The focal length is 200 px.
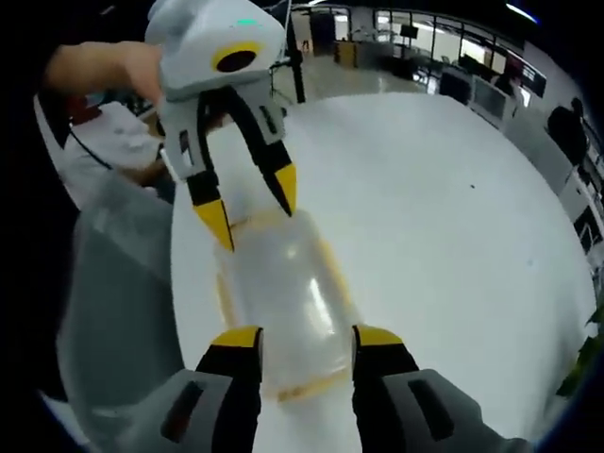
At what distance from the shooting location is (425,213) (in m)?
0.283

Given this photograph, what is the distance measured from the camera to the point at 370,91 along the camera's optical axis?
2447 millimetres

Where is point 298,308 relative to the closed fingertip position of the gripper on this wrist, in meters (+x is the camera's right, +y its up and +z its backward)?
(-0.020, -0.036, -0.102)

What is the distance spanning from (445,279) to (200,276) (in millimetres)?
352

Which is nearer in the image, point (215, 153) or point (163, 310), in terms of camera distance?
point (163, 310)

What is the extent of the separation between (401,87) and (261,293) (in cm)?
403.4

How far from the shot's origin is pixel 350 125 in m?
0.437

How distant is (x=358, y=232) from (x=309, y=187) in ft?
0.381

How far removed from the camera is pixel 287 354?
0.201m

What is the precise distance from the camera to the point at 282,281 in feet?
0.819

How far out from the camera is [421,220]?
277mm

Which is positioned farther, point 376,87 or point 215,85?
point 376,87

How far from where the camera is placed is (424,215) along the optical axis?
282mm

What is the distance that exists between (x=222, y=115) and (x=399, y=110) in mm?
573

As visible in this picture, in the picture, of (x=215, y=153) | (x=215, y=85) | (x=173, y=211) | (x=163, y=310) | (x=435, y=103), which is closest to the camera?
(x=215, y=85)

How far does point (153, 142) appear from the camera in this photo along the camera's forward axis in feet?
2.003

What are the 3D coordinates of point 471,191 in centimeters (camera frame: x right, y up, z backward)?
(34.3, 8.6, -30.1)

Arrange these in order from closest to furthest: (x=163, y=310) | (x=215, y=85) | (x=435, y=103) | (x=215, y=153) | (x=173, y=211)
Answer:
1. (x=215, y=85)
2. (x=163, y=310)
3. (x=173, y=211)
4. (x=215, y=153)
5. (x=435, y=103)

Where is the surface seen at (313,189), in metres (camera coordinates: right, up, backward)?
(0.014, 0.072, -0.327)

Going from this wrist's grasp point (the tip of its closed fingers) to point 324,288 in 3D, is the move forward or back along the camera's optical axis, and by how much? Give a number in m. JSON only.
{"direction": "forward", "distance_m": 0.112}

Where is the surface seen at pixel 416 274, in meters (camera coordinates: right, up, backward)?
(0.149, -0.056, -0.235)

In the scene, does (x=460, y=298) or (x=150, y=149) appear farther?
(x=150, y=149)

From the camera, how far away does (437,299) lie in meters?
0.212

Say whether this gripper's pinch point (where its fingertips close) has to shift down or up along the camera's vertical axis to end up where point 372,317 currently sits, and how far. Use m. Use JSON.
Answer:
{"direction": "down", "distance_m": 0.046}

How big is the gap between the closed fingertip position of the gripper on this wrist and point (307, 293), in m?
0.113

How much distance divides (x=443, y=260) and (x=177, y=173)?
32.5 centimetres

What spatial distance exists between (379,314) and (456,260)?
148 mm
